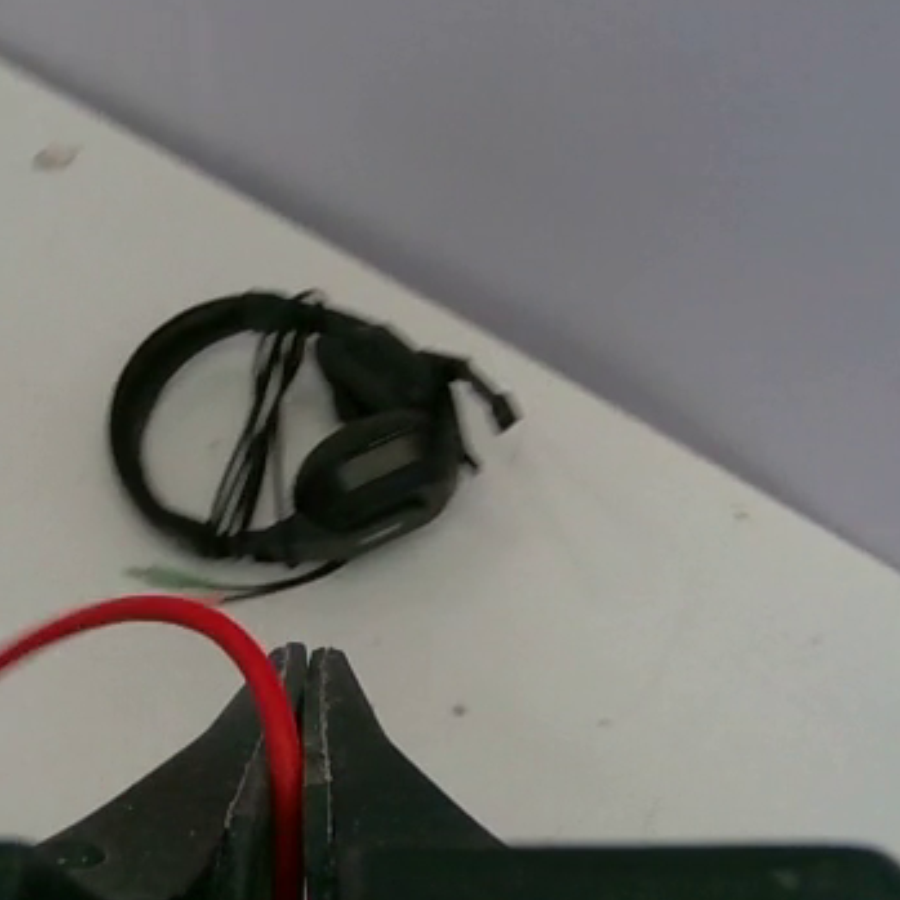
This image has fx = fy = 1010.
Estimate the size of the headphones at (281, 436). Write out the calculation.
Actual size ~ 19.6 cm
Opposite edges: (125, 370), (443, 504)
Size in the image = sqrt((443 - 125)**2 + (504 - 370)**2) = 345 px
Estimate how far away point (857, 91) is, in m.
0.403
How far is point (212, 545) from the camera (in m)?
0.522
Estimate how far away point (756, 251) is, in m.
0.485
